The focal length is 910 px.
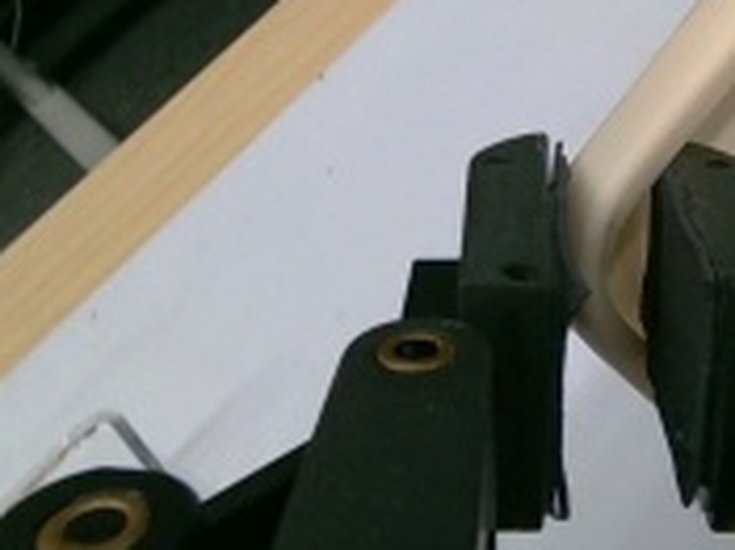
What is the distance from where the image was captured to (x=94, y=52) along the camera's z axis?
5.821ft

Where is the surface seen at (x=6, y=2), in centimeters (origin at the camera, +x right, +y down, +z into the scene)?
(-63.1, -49.2, 174.5)

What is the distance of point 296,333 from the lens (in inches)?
13.96

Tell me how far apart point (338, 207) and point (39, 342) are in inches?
6.12

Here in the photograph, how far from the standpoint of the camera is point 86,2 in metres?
1.89

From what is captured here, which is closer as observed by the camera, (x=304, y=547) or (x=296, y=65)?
(x=304, y=547)

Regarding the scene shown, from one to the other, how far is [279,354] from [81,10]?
169.7cm

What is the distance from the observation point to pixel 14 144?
5.580 feet

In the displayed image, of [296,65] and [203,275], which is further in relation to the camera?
[296,65]

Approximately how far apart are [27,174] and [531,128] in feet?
4.67

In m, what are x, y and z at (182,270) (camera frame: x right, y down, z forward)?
(-0.074, -0.003, 0.400)

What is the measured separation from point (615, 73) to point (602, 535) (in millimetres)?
184

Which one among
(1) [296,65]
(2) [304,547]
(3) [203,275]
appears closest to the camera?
(2) [304,547]

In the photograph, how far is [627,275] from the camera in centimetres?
10.7

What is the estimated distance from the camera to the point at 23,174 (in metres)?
1.64

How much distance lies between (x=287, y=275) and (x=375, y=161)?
60 mm

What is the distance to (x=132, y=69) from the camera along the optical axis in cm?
169.1

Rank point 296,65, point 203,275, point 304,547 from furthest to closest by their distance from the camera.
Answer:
1. point 296,65
2. point 203,275
3. point 304,547

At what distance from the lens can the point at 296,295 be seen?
0.36m

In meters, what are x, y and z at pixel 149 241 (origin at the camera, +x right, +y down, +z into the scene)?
(-0.091, -0.015, 0.418)

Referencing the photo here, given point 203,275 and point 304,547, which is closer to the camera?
point 304,547

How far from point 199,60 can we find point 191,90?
117.1cm

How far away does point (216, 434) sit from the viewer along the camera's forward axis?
0.35m
